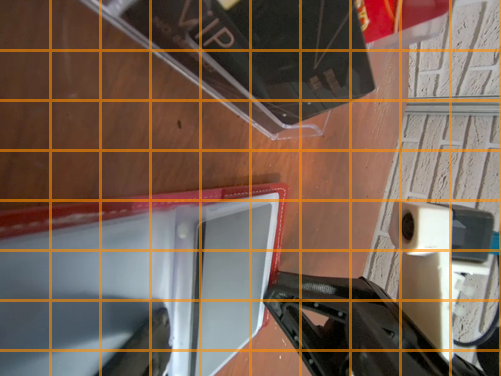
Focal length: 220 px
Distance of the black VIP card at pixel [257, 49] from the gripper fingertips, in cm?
Close to 9.6 centimetres.
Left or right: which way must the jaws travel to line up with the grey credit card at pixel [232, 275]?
left
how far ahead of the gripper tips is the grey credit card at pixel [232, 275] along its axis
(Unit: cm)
Estimated 3.2 centimetres.
